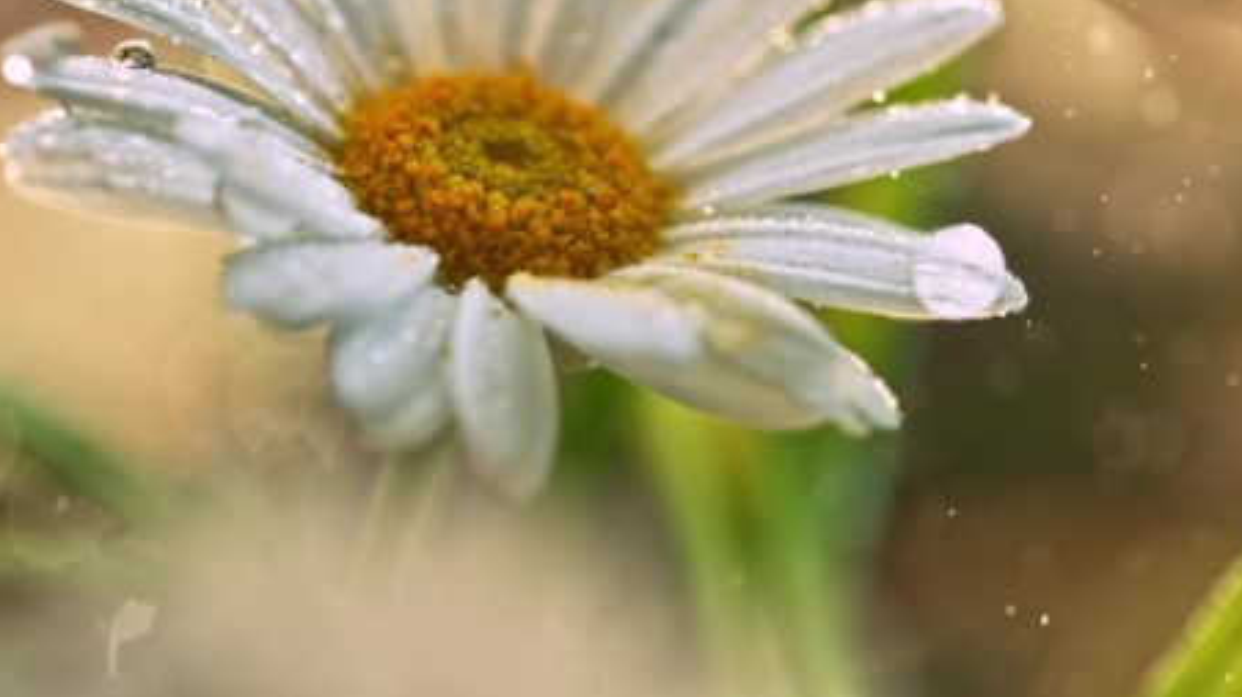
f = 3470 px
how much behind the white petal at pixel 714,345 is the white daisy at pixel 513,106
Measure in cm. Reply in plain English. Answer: Looks like 3 centimetres.
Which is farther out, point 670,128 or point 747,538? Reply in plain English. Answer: It would be point 747,538.
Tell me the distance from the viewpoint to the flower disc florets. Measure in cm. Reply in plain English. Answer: The flower disc florets sits about 15 centimetres away.
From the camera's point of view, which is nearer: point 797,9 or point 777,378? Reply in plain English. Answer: Point 777,378 is in front.
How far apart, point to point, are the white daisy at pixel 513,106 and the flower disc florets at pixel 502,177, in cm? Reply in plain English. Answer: Approximately 1 centimetre.
